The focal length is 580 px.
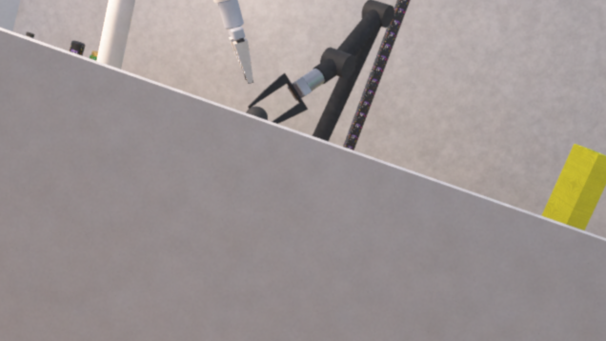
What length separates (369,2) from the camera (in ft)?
5.46

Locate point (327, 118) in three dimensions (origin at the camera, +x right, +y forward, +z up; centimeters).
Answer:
(7.0, 167.6, 15.1)

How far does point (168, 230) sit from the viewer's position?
2.663 ft

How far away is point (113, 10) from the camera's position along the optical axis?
143.8 centimetres

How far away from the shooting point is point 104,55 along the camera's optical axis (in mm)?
1462

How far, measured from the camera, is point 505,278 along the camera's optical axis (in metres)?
0.82

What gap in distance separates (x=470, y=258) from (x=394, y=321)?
0.459 feet

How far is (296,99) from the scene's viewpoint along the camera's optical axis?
1.49 m

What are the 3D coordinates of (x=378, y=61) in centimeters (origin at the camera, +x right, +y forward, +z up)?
(35.3, 269.0, 50.9)

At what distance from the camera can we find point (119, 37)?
4.784 feet

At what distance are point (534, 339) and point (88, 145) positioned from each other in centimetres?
68.3

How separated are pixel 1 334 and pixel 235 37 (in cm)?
78.8

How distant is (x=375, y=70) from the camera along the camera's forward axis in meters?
2.70

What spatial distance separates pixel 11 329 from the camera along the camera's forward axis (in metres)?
0.85

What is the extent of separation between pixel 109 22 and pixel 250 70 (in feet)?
1.25

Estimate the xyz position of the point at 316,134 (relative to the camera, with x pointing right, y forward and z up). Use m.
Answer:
(0.040, 1.684, 0.104)
